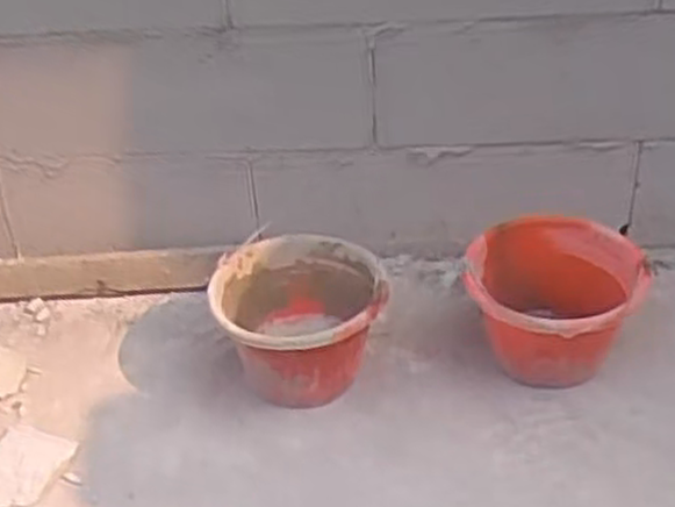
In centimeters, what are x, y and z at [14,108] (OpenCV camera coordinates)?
(-48.2, -21.6, 140.0)

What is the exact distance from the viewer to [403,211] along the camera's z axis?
150.0 centimetres

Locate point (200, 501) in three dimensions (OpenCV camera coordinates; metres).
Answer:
(-0.168, 0.303, 1.142)

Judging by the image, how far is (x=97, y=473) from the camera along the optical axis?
3.857ft

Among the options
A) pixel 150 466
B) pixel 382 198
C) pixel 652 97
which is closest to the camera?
pixel 150 466

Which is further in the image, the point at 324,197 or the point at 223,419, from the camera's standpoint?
the point at 324,197

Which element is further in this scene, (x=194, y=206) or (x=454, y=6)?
(x=194, y=206)

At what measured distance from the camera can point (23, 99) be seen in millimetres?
1385

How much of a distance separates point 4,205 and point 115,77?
0.322 m

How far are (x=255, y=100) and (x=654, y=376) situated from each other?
703 millimetres

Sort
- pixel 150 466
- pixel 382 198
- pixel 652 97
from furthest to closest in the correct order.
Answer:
1. pixel 382 198
2. pixel 652 97
3. pixel 150 466

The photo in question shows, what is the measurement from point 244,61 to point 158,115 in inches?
6.58

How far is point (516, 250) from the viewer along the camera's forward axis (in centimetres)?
132.6

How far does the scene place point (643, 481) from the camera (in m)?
1.169

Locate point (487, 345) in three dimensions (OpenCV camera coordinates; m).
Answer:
(0.221, 0.136, 1.368)

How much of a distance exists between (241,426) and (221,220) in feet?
1.347

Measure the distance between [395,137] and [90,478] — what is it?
2.299 ft

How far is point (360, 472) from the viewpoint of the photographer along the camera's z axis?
1205mm

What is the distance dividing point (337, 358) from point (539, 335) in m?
0.262

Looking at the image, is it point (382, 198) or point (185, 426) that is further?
point (382, 198)

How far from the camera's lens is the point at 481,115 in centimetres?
136.9

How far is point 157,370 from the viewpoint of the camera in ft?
4.515

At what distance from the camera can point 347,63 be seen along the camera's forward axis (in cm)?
135.0
